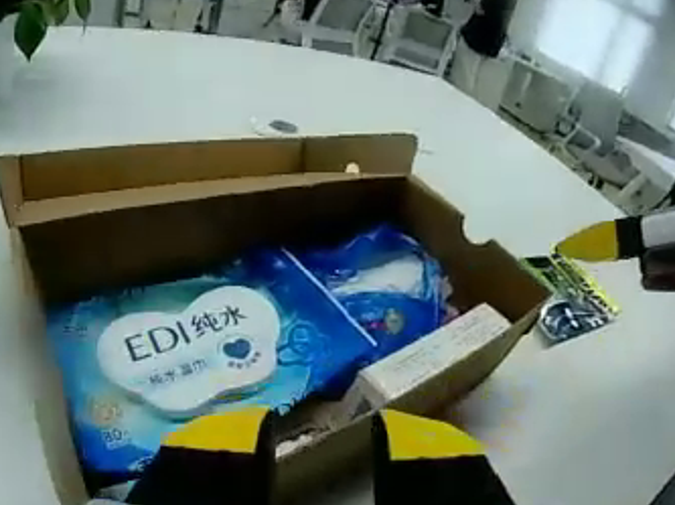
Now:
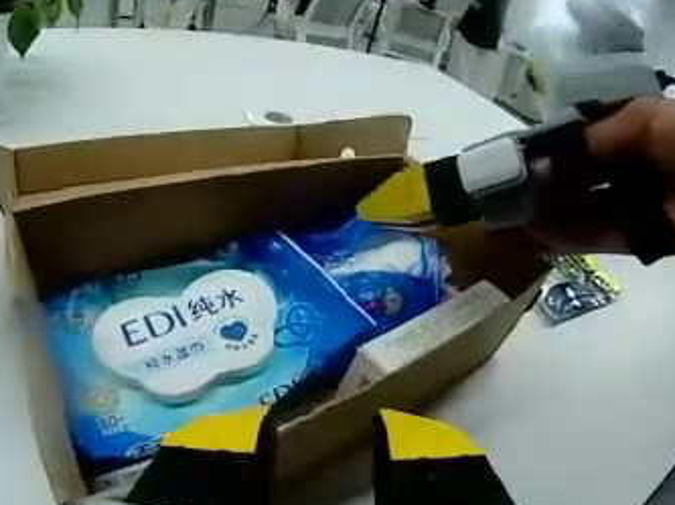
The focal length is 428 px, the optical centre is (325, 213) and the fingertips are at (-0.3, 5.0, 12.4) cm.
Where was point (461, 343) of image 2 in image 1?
[461, 368]
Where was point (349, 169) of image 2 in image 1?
[354, 188]
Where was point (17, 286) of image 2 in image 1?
[22, 297]
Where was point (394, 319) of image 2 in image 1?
[395, 341]
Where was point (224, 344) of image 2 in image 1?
[227, 361]
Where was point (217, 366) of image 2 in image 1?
[220, 383]
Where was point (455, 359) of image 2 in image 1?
[455, 381]
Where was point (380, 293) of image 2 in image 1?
[381, 313]
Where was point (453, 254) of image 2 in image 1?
[454, 275]
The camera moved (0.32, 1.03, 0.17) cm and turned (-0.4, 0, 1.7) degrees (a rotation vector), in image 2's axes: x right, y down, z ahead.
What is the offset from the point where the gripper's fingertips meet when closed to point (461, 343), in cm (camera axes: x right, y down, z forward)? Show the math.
Match in image 1: (461, 368)
Lens distortion: too large to triangulate
Estimated depth ≈ 21.4 cm
Right of the camera ≈ 7.2 cm
Down from the camera ≈ 7.0 cm
Offset = (right, down, depth) - fingertips = (7.2, 7.0, 21.4) - (-0.3, 5.0, 12.4) = (7.5, 2.0, 9.0) cm
Would the fingertips close on that exact spot? no
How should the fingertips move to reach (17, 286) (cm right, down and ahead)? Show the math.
Match in image 1: (22, 297)
Lens distortion: too large to triangulate
Estimated depth ≈ 14.2 cm
Right of the camera ≈ -12.8 cm
Down from the camera ≈ 3.0 cm
Offset = (right, down, depth) - fingertips = (-12.8, 3.0, 14.2) - (-0.3, 5.0, 12.4) = (-12.5, -2.0, 1.8) cm
Would the fingertips close on that exact spot? no
